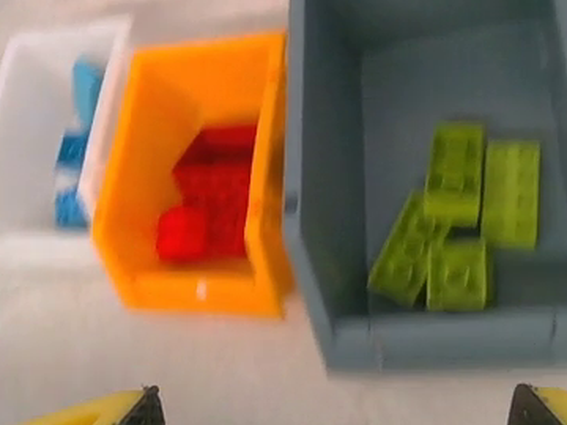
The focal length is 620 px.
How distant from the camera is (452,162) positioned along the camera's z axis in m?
0.374

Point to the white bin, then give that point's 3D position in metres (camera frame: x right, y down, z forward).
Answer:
[25, 139], at (-0.204, -0.059, 0.503)

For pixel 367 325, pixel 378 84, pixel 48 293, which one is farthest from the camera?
pixel 48 293

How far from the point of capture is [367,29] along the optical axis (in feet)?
1.418

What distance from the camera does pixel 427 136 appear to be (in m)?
0.418

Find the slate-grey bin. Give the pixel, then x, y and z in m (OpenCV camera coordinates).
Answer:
[325,123], at (0.025, -0.052, 0.361)

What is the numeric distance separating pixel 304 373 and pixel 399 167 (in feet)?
0.492

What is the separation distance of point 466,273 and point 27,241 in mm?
322

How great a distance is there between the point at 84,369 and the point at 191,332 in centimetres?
9.2

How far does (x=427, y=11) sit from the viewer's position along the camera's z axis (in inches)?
16.21

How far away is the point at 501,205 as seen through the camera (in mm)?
362

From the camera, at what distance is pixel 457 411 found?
357 millimetres

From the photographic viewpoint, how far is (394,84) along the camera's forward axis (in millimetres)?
441

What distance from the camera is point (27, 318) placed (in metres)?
0.508

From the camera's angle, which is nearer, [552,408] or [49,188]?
[552,408]

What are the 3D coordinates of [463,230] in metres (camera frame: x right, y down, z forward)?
(0.111, 0.011, 0.373)

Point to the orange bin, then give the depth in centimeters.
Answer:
(128, 200), 42.5 centimeters

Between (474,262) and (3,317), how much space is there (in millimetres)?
383

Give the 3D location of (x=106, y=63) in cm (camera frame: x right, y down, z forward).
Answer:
(-14.2, -12.1, 50.5)

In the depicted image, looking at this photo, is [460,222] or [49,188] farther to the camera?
[49,188]
